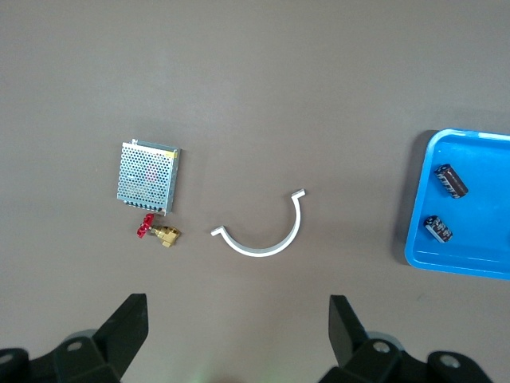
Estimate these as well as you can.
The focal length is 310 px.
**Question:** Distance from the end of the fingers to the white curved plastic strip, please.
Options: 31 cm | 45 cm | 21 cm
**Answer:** 45 cm

